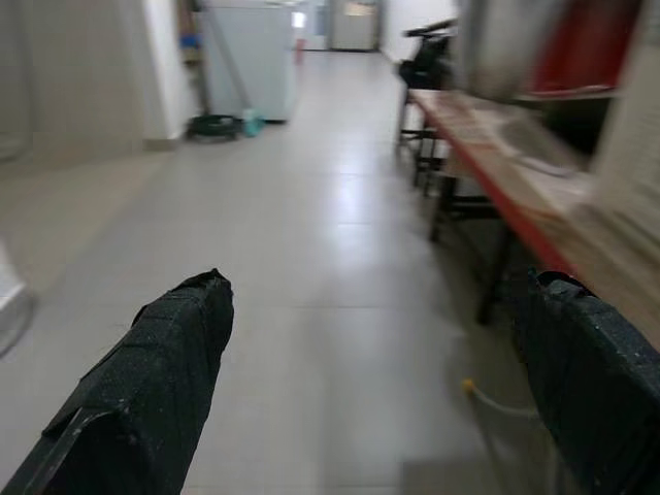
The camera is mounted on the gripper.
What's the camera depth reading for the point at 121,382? 6.2 centimetres
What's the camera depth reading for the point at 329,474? 92.0 centimetres
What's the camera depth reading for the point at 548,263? 34.8 centimetres
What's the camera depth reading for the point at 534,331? 8.8 centimetres
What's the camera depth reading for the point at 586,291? 8.2 centimetres
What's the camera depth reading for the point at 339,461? 94.9 centimetres
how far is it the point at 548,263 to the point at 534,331 29.4 centimetres
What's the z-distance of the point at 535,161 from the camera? 50.4 centimetres
